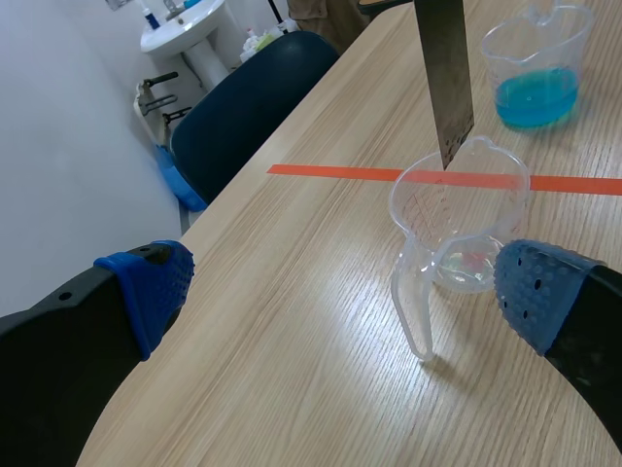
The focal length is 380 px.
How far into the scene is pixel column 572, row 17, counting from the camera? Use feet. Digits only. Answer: 1.2
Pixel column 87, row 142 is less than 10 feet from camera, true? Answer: yes
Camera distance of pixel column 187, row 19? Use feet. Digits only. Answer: 7.3
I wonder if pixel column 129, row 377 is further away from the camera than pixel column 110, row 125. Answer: no
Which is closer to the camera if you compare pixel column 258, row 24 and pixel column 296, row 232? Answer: pixel column 296, row 232
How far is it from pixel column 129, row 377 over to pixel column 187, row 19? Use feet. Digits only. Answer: 7.8
